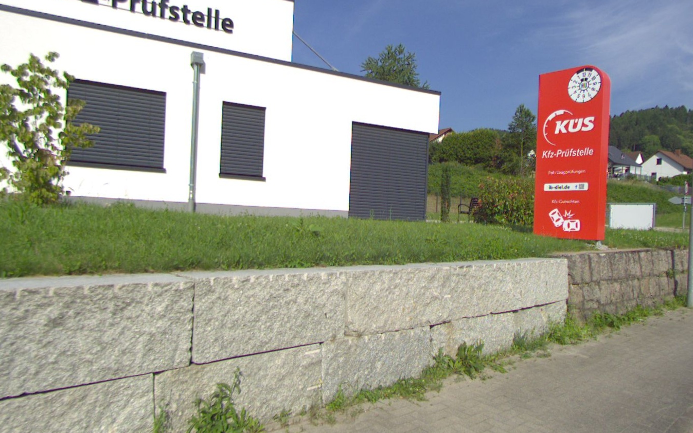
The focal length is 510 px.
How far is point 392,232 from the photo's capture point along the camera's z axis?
6.17m

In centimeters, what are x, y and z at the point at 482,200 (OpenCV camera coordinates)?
(363, -42, 1366)

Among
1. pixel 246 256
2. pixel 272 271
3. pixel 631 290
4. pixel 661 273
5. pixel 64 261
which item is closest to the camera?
pixel 64 261

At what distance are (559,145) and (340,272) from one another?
706 cm

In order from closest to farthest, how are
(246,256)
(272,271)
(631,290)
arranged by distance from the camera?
(272,271) → (246,256) → (631,290)

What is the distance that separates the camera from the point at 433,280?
4.61 metres

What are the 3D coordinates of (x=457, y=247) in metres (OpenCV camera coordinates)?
(1.27, 0.34, 5.86)

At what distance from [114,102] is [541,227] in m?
8.32

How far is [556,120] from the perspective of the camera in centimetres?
958

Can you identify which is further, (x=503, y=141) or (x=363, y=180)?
(x=503, y=141)

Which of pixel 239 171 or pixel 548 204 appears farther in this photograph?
pixel 239 171

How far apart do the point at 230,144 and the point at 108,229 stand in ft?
21.4

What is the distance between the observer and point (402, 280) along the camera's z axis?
172 inches

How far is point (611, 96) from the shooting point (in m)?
9.04

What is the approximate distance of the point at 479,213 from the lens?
13768mm

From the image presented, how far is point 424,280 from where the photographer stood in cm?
457

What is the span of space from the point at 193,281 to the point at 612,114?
338 inches

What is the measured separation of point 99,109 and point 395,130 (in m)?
6.49

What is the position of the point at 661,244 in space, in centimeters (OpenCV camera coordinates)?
(607, 52, 987)

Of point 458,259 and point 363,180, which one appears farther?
point 363,180

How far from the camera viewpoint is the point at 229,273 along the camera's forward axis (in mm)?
3272

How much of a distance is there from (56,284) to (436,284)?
10.1 feet

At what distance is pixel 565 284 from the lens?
21.1ft
